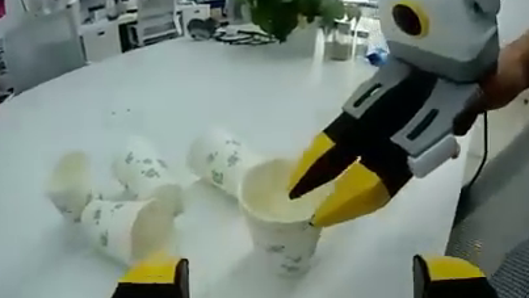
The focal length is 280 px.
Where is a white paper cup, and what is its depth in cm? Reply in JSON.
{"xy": [221, 159], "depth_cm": 29.6}
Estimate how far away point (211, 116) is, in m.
0.50
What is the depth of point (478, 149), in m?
1.85
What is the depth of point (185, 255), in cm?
24.0
